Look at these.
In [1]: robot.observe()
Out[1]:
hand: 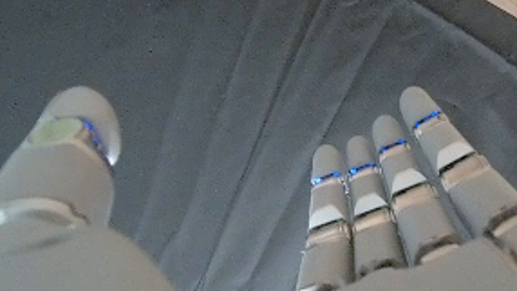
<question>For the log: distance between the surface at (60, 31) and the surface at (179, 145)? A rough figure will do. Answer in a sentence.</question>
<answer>The vector from the surface at (60, 31) to the surface at (179, 145) has a length of 29 cm.</answer>
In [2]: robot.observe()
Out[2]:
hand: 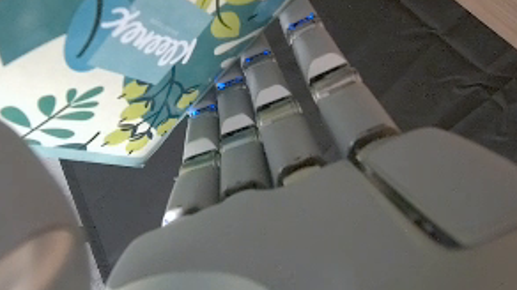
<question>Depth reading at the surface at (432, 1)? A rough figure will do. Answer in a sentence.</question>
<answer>The z-distance from the camera to the surface at (432, 1) is 61 cm.</answer>
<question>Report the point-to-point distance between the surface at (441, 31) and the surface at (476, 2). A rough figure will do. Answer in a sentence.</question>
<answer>The surface at (441, 31) and the surface at (476, 2) are 8 cm apart.</answer>
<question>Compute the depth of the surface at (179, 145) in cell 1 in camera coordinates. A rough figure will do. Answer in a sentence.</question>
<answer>The distance between the lens and the surface at (179, 145) in cell 1 is 83 cm.</answer>
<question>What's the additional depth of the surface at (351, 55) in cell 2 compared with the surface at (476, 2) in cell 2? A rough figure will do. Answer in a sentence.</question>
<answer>Relative to the surface at (476, 2) in cell 2, the surface at (351, 55) in cell 2 is further back by 14 cm.</answer>
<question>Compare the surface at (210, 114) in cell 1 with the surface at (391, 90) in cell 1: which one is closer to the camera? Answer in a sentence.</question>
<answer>Of the surface at (391, 90) in cell 1 and the surface at (210, 114) in cell 1, the one nearer the lens is the surface at (391, 90) in cell 1.</answer>
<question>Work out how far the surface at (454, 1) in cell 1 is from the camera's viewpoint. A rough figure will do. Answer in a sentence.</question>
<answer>Looking through the camera, the surface at (454, 1) in cell 1 is about 58 cm away.</answer>
